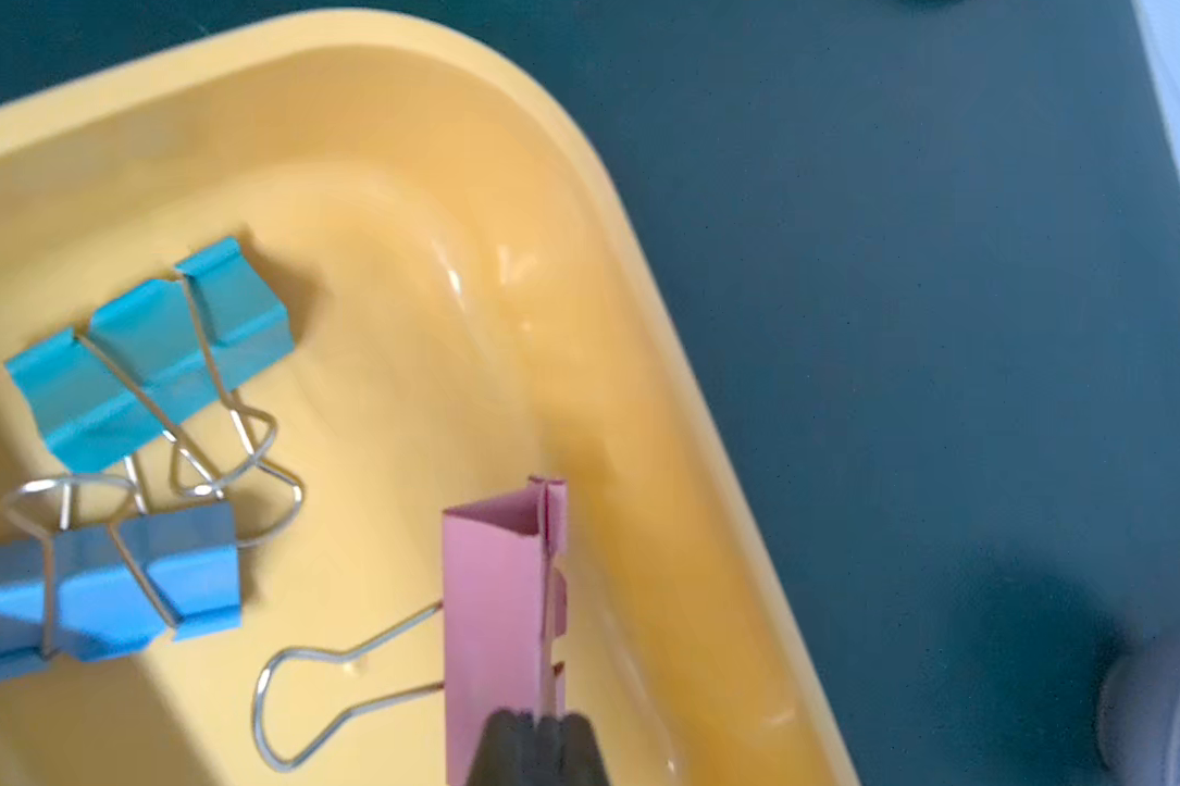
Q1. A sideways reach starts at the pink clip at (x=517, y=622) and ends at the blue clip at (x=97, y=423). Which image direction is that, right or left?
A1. left

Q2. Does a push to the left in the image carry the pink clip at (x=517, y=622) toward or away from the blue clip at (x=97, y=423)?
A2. toward

